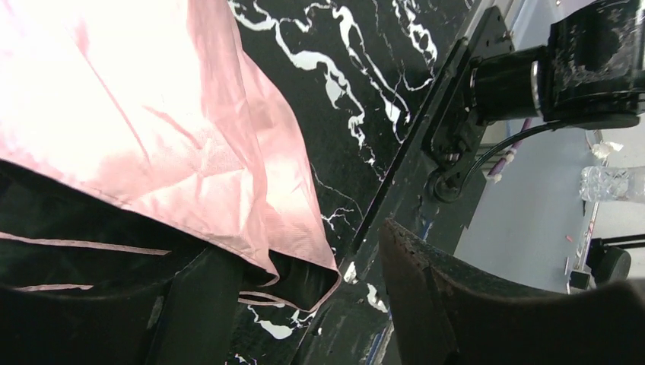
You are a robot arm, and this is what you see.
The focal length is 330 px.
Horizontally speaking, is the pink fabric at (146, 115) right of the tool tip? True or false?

False

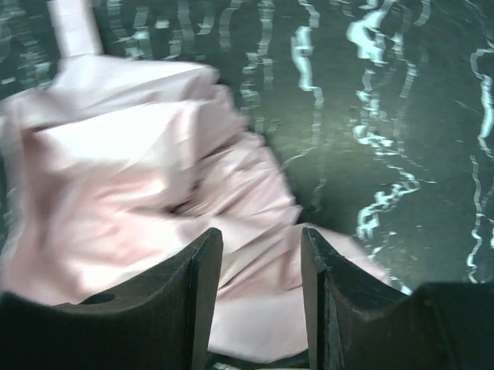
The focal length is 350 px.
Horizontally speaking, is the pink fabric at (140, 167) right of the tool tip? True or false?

False

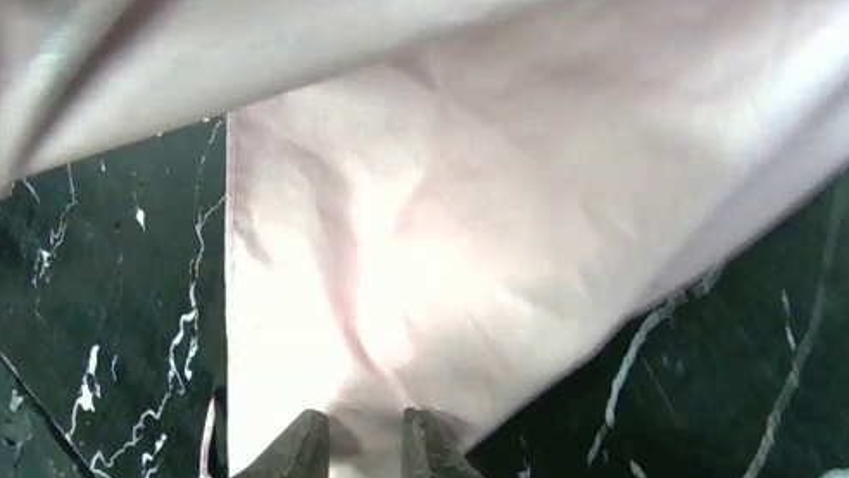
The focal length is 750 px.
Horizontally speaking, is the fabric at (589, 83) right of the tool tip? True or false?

True

